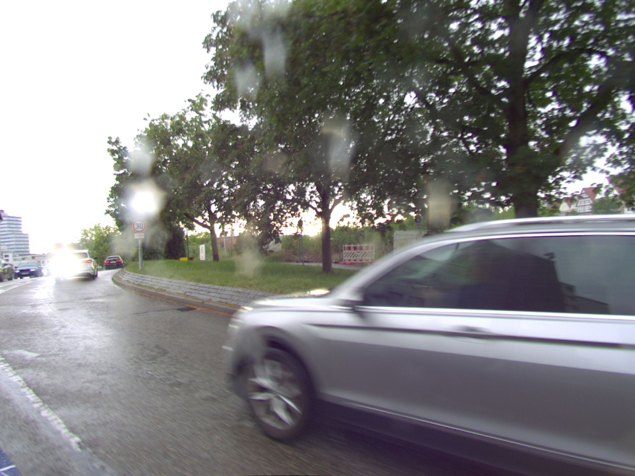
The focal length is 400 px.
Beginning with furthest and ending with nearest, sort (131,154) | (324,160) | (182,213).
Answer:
(182,213), (131,154), (324,160)

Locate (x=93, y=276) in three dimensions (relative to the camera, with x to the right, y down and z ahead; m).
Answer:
(-10.85, 1.81, 18.43)

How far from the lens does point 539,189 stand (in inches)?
236

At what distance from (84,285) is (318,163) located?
46.0ft

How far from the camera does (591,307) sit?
9.37ft

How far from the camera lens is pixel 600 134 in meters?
7.59

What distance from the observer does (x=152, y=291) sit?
39.0 ft

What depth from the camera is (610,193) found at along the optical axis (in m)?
12.3

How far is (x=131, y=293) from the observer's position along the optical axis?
1264cm

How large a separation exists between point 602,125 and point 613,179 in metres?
6.27

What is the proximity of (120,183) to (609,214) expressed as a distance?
22.9m

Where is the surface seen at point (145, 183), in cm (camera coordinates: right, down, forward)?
(-902, -281, 2011)

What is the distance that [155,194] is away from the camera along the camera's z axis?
20240mm

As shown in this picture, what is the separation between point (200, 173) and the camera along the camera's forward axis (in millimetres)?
15888

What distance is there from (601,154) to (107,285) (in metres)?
17.5

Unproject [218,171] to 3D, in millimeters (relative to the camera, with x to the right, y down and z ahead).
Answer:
(-4376, -2841, 17237)

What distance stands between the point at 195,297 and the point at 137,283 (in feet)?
17.7

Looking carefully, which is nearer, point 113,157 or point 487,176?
point 487,176

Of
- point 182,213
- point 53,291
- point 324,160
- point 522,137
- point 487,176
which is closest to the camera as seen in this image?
point 487,176

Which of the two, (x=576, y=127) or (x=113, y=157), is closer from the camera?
(x=576, y=127)

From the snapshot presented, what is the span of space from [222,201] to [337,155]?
694 cm

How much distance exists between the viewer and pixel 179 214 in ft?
73.7

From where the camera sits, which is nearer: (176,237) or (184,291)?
(184,291)
